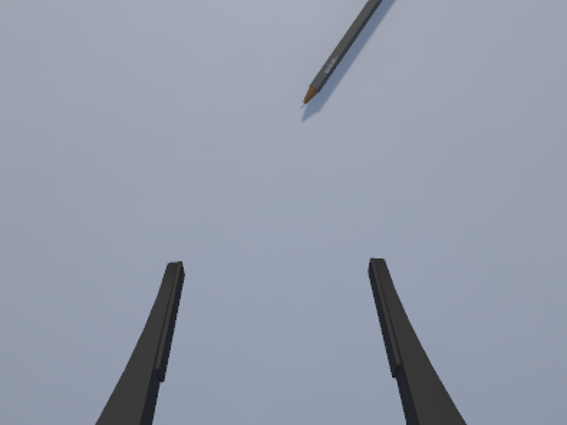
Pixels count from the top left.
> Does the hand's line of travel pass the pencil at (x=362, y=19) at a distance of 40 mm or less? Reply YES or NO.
NO
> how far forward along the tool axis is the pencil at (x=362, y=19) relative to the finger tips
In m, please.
0.18 m
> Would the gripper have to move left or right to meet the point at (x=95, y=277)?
Left
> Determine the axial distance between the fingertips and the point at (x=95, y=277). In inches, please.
3 in
